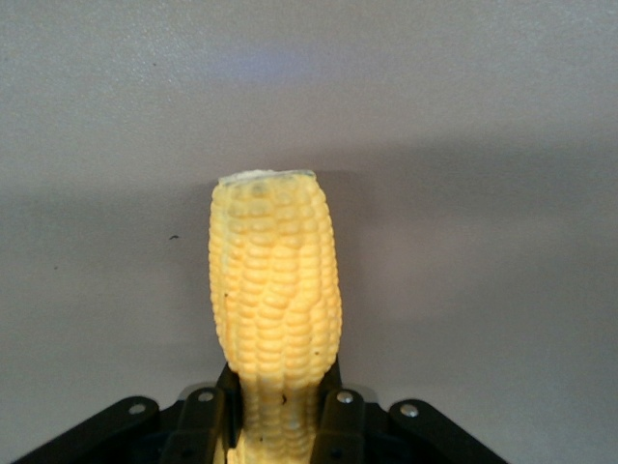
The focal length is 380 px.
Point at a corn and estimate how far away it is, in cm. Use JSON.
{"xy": [275, 299], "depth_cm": 11.8}
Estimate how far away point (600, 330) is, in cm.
17.3
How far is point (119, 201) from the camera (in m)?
0.153
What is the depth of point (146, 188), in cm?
15.2
